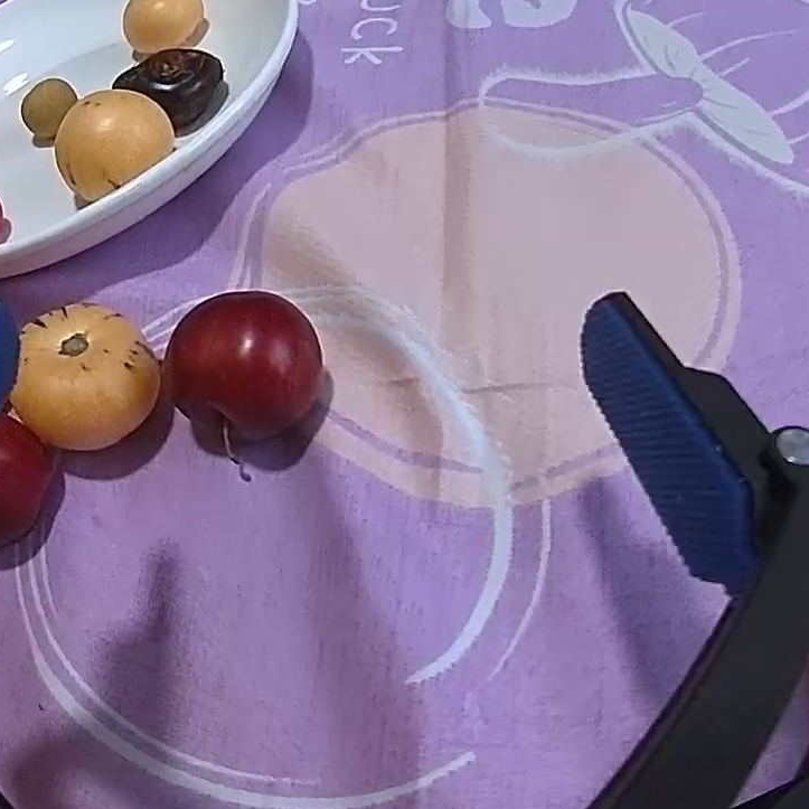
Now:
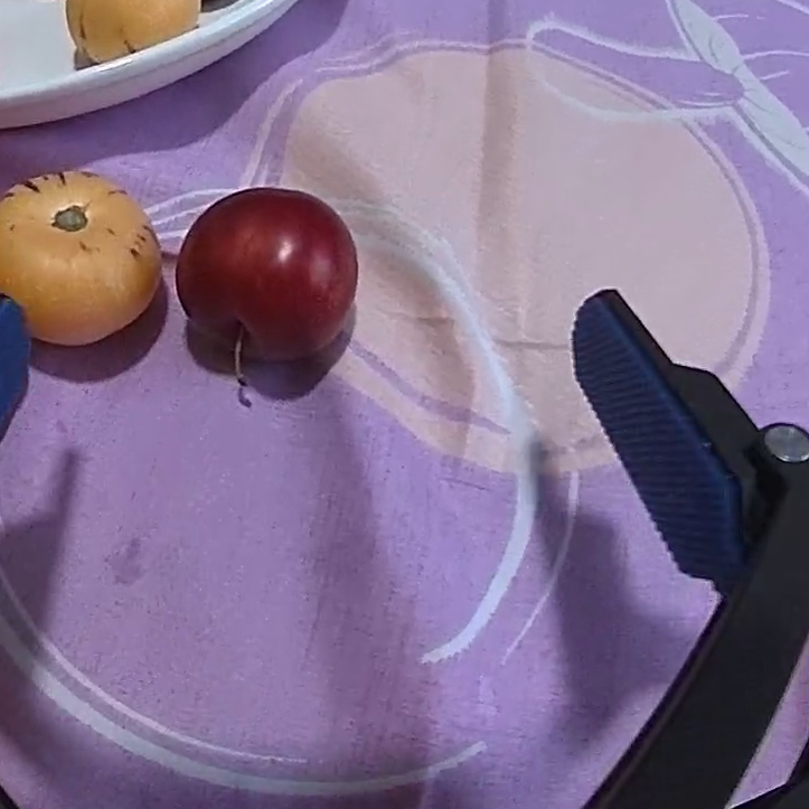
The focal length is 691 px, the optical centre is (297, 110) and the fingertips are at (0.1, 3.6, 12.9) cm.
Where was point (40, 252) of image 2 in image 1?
[50, 376]
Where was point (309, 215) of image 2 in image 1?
[266, 310]
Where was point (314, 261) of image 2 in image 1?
[273, 349]
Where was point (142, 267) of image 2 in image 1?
[138, 377]
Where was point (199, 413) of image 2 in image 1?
[206, 493]
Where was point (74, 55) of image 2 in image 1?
[73, 197]
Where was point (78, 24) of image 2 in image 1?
[67, 171]
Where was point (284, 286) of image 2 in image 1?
[247, 376]
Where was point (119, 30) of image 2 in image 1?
[101, 172]
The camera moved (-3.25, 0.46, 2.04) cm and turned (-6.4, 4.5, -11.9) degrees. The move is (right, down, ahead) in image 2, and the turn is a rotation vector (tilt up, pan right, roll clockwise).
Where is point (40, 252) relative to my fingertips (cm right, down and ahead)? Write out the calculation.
In image 1: (50, 376)
Lens distortion: too large to triangulate
Depth by eye ≈ 14.5 cm
Right of the camera ≈ -5.7 cm
Down from the camera ≈ 3.2 cm
Offset = (right, down, depth) - fingertips = (-5.7, 3.2, 14.5) - (0.1, 3.6, 12.9) = (-5.8, -0.4, 1.6) cm
Between the fingers? no
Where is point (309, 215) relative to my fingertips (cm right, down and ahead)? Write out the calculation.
In image 1: (266, 310)
Lens distortion: small
With the camera's turn undone = (266, 310) rotated by (6.4, -4.5, 11.9) degrees = (181, 215)
Shift in x = 181 - 309 = -128 px
Pixels from centre = 181 - 297 = -116 px
Depth = (focal length · move right - pixels from centre · move ahead) / shift = (691 · (-3.25) - (-116) · 2.04) / (-128) = (-2245.75 - (-236.64)) / (-128) = -2009.11 / (-128) = 15.7 cm
Right of the camera = (x - centre x) · depth / focal length = (309 - 297) · 15.7 / 691 = 0.3 cm
Down from the camera = (y - centre y) · depth / focal length = (215 - 110) · 15.7 / 691 = 2.4 cm
Offset = (right, down, depth) - fingertips = (0.3, 2.4, 15.7) - (0.1, 3.6, 12.9) = (0.2, -1.2, 2.8) cm
Between the fingers? no
